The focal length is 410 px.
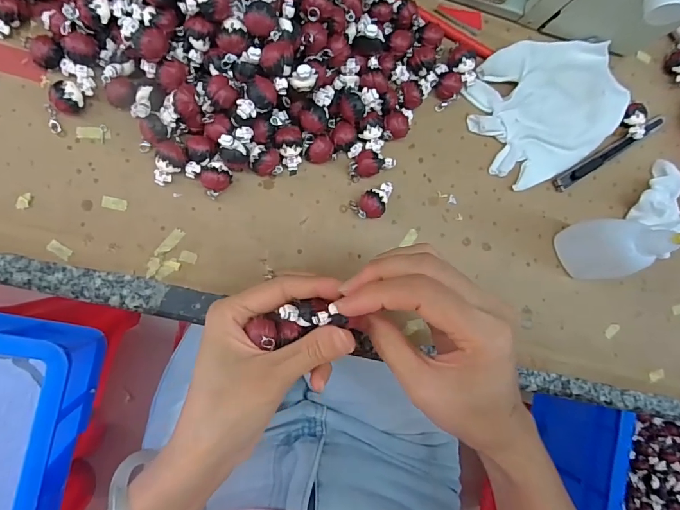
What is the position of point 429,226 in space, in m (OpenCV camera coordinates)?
(0.068, -0.022, 0.319)

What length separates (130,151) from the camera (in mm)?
272

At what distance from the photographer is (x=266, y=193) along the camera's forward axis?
29.2 cm

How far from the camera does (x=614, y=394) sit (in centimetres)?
35.8

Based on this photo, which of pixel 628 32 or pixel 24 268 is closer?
pixel 24 268

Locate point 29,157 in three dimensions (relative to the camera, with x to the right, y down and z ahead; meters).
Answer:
(-0.205, -0.065, 0.257)

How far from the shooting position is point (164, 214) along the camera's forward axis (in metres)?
0.275

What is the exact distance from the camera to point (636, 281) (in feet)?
1.167

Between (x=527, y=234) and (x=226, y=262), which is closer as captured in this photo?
(x=226, y=262)

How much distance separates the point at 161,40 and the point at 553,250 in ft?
1.051

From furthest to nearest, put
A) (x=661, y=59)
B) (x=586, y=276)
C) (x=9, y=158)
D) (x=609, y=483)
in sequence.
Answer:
(x=609, y=483) → (x=661, y=59) → (x=586, y=276) → (x=9, y=158)

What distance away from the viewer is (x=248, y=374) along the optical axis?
0.702 ft

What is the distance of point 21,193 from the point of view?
254 mm

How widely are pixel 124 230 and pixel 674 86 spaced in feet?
1.544

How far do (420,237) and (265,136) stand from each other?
137 millimetres

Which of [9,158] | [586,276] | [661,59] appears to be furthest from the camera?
[661,59]

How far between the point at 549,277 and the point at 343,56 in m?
0.231

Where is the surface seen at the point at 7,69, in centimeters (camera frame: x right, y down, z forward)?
(-22.0, -12.3, 25.7)

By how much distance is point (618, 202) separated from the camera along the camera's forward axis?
0.360 m

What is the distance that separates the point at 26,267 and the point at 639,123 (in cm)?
47.4

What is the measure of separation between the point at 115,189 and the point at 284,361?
0.166 meters

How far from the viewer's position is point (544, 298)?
1.101 ft
